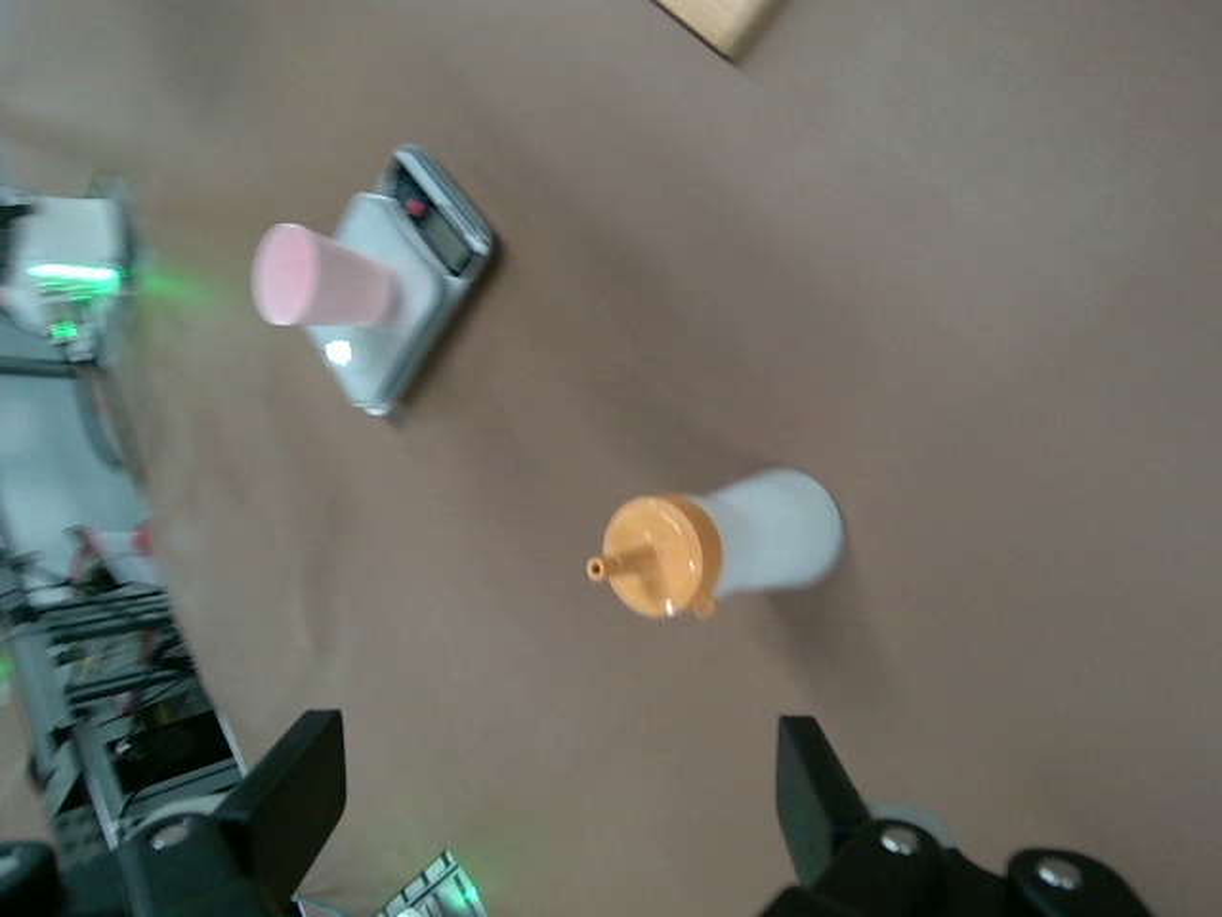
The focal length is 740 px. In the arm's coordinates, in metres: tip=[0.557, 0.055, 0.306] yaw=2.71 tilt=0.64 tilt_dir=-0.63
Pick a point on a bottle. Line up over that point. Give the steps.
Bottle: pixel (736, 549)
Going straight down, the gripper lands at: (914, 563)
Offset right in the picture ≈ -0.048 m
Offset up in the picture ≈ 0.019 m
Picture right, in the arm's axes = (cos(yaw), sin(yaw)) = (cos(2.71), sin(2.71)) = (-0.908, 0.418)
Picture up, in the arm's axes = (-sin(yaw), cos(yaw)) = (-0.418, -0.908)
Move = offset right * picture right + offset up * picture up = -0.048 * (-0.908, 0.418) + 0.019 * (-0.418, -0.908) = (0.036, -0.037) m
Goal = tip + move = (0.557, 0.055) + (0.036, -0.037) = (0.593, 0.018) m
Length of the move = sqrt(0.036^2 + (-0.037)^2) = 0.052 m
Lined up already (within 0.02 m)? 0.052 >= 0.02, so no
